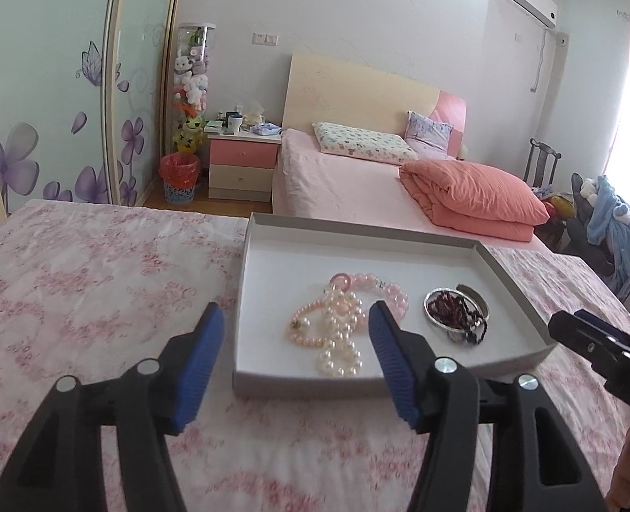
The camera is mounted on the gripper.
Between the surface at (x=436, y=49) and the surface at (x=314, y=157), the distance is 4.7ft.
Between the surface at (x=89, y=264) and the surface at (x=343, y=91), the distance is 6.7ft.
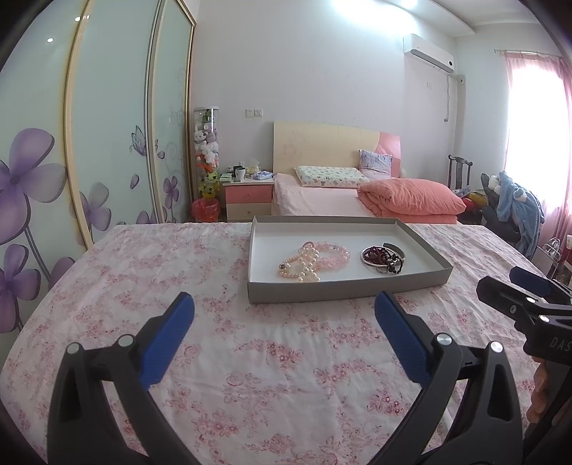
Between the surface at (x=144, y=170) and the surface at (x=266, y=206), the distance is 3.7ft.
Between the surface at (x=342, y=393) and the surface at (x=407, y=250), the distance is 1.0ft.
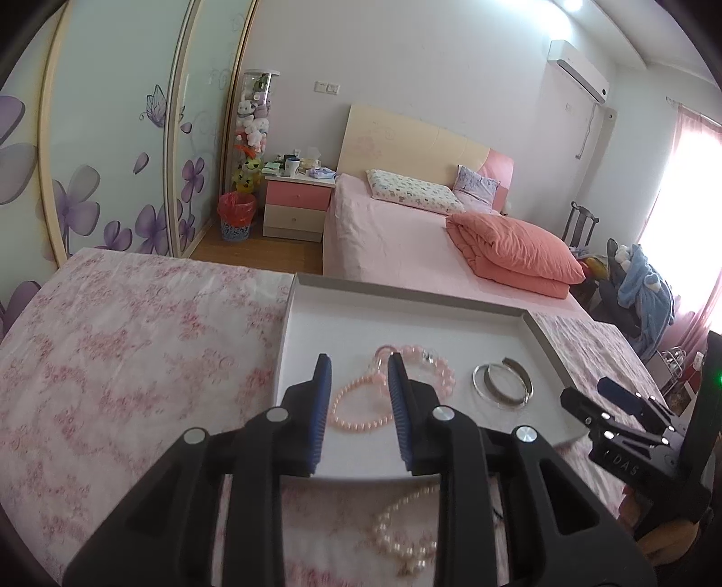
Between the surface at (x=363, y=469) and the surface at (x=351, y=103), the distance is 6.9ft.
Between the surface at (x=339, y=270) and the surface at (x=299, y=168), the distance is 3.4ft.
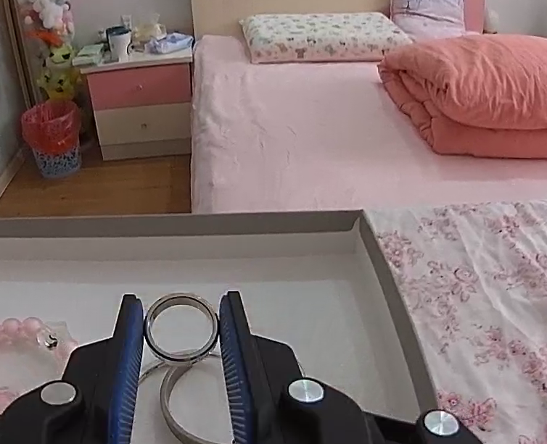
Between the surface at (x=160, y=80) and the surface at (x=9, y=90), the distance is 2.4ft.
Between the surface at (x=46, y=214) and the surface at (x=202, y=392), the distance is 5.2ft.
